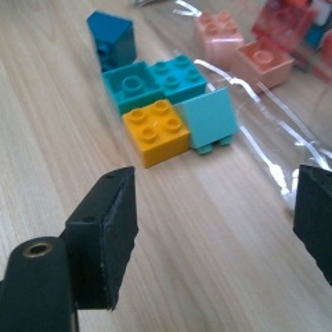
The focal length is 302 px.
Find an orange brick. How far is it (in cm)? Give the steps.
Position in the image: (158, 132)
Opposite edges: (147, 106), (170, 156)
Size in the image = sqrt((170 - 147)^2 + (156 - 106)^2) = 55 px
Actual size ≈ 3.5 cm
Depth = focal length * actual size / size in the image = 302 * 3.5 / 55 = 19.2 cm
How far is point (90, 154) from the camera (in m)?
0.19
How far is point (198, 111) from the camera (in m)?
0.18
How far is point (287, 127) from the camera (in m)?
0.21
